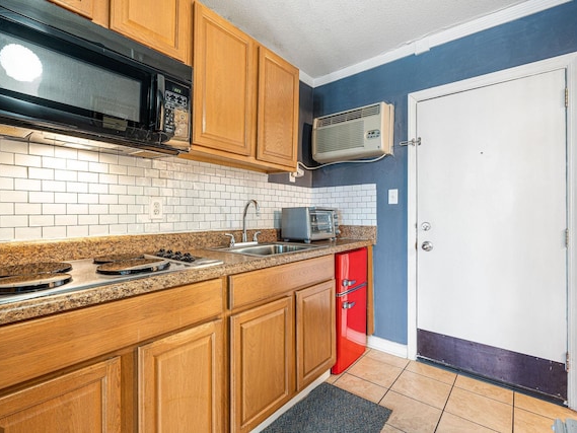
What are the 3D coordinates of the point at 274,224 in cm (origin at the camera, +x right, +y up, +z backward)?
(-12, -7, -247)

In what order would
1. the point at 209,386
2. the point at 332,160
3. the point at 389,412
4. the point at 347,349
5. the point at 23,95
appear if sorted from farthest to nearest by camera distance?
the point at 332,160
the point at 347,349
the point at 389,412
the point at 209,386
the point at 23,95

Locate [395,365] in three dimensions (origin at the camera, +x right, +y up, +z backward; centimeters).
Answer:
(81, -113, -221)

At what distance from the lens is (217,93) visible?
5.14ft

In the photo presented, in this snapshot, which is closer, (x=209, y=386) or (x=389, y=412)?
(x=209, y=386)

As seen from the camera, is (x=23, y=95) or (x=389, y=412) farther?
(x=389, y=412)

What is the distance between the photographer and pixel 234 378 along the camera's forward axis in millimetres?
1271

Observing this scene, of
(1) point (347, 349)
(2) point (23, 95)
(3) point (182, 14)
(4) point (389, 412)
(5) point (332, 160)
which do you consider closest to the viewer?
(2) point (23, 95)

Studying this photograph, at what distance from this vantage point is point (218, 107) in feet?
5.17

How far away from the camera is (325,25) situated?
206 centimetres

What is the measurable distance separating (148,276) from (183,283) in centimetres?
13

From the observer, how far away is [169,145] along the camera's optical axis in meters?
1.31

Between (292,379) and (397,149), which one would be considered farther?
(397,149)

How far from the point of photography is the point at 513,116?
191 cm

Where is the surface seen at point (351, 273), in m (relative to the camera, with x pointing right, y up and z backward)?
(0.47, -0.42, -2.16)

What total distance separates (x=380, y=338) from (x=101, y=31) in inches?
104

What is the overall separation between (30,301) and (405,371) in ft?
7.35

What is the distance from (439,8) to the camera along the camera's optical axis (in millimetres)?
1901

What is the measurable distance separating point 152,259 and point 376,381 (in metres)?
1.69

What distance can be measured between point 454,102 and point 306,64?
4.19ft

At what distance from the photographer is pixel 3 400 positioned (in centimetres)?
69

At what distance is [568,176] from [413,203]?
88cm

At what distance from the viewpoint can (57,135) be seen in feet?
3.57
